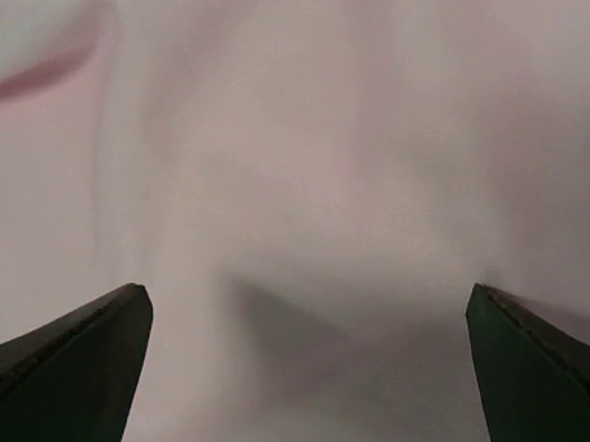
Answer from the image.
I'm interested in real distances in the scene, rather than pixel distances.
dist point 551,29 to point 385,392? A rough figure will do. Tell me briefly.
Close to 98 mm.

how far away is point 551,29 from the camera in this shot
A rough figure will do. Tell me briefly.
It's roughly 126 mm from the lens.

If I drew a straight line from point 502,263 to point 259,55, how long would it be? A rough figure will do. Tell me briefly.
It comes to 83 mm.

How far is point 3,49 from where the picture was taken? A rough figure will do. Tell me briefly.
It's 210 mm away.

